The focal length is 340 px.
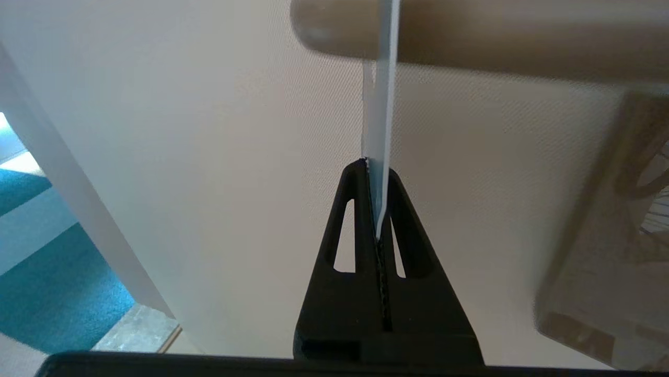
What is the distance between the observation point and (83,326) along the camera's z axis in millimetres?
1198

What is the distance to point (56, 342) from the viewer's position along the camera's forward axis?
1157mm

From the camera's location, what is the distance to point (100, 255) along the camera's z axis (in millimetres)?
1485

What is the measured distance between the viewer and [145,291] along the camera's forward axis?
109.5 cm

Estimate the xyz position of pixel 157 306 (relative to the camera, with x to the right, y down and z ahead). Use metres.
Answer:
(-0.620, 0.395, 1.159)

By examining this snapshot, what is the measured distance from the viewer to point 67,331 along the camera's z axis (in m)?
1.184

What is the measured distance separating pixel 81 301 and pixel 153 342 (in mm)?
427

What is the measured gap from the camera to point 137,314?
1199 mm

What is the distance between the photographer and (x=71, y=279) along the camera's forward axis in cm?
138.6

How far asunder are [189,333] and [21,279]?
965mm

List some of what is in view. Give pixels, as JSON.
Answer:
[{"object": "sign", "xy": [381, 105]}, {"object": "brown backplate", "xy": [601, 235]}, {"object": "handle bar", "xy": [470, 37]}]

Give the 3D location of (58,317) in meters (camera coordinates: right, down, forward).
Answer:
(-1.033, 0.465, 1.243)

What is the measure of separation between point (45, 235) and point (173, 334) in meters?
1.066

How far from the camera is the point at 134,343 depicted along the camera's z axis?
1.114 meters
